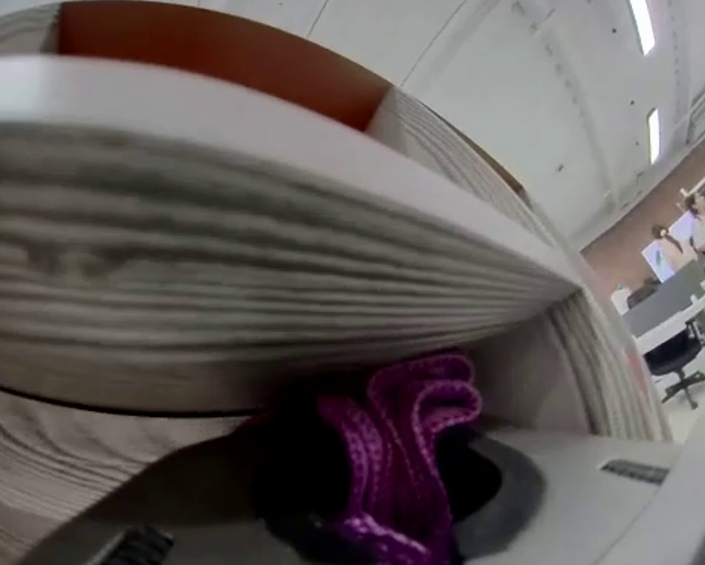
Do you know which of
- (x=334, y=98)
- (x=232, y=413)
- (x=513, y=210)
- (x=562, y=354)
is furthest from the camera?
(x=334, y=98)

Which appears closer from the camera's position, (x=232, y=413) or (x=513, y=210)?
(x=513, y=210)

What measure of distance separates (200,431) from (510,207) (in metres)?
0.162

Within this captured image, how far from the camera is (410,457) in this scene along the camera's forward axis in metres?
0.061

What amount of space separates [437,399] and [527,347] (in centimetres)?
3.9

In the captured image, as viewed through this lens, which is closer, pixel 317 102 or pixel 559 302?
pixel 559 302

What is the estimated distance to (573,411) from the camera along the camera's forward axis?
0.054 m

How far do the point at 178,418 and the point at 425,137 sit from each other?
18.5cm

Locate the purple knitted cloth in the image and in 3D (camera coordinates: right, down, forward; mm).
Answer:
[405,430], at (17, 49, 66)

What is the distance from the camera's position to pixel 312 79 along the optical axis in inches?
6.04

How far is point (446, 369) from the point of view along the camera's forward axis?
87 mm

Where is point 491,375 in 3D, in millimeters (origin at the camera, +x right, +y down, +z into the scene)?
(63, 43, 89)

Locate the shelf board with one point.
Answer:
(186, 268)

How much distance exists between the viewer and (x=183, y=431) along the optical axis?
0.243 feet

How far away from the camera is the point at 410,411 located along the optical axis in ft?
0.225

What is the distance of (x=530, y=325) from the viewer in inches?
2.44

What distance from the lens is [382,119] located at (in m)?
0.160

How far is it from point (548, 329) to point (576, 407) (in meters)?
0.034

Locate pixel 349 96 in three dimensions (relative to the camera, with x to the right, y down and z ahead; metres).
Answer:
(-0.006, -0.160, 0.168)
